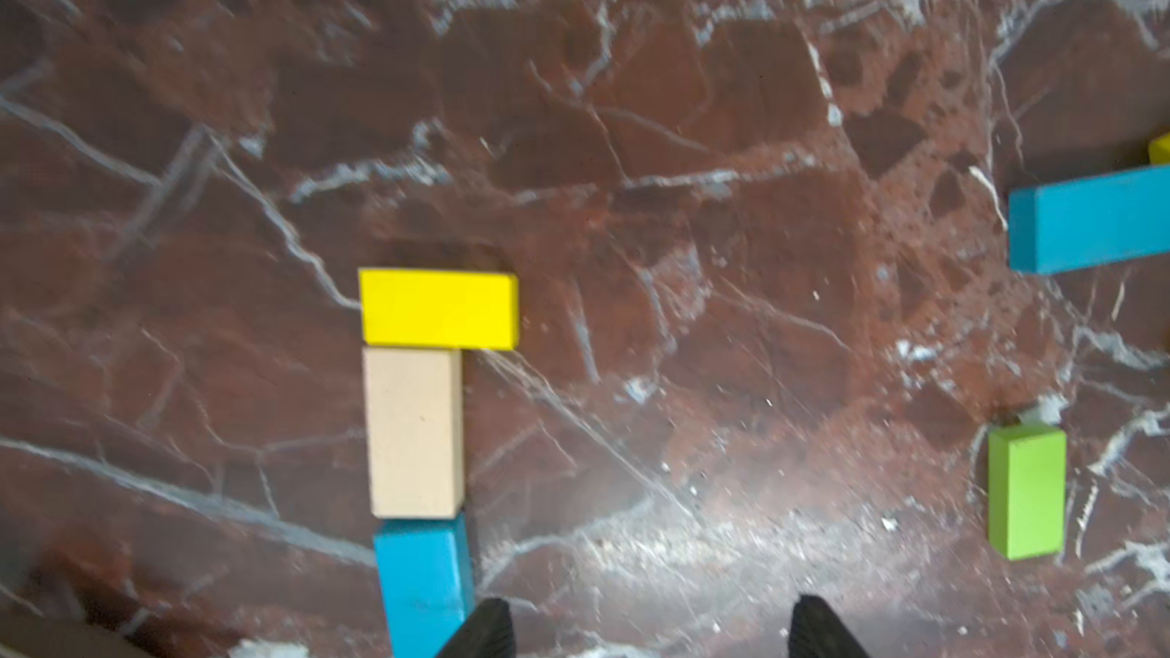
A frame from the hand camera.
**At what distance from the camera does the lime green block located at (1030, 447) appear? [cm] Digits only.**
20.0

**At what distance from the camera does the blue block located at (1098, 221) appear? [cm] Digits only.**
18.3

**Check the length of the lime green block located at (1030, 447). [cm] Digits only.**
5.4

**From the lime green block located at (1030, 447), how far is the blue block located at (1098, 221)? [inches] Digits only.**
3.3

